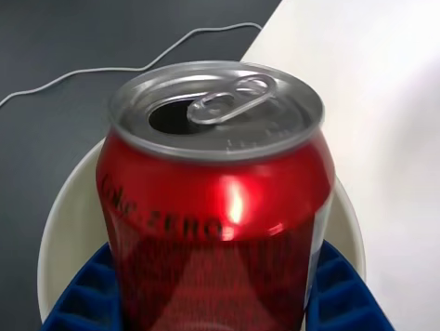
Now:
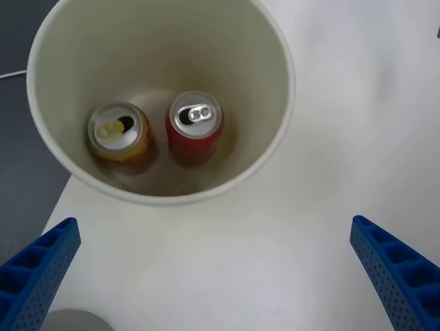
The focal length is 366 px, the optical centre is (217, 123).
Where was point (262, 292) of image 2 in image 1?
out of view
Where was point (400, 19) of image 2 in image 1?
out of view
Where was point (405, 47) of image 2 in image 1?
out of view
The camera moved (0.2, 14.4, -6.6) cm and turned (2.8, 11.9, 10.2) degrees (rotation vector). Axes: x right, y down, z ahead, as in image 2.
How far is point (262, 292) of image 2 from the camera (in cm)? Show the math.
In image 1: out of view, so can't triangulate
Depth ≈ 47.0 cm
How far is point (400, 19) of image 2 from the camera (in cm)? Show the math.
In image 1: out of view, so can't triangulate
Depth ≈ 65.8 cm
